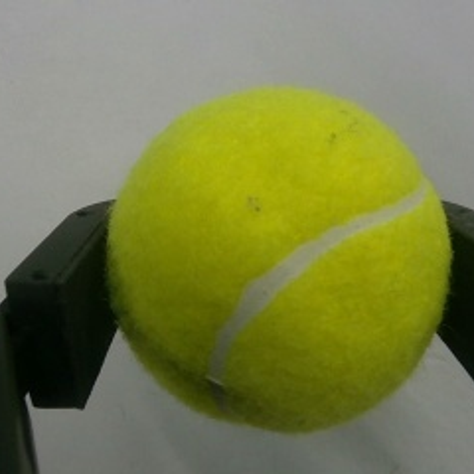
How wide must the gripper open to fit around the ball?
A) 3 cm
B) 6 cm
B) 6 cm
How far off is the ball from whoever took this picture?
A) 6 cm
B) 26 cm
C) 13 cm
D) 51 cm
A) 6 cm
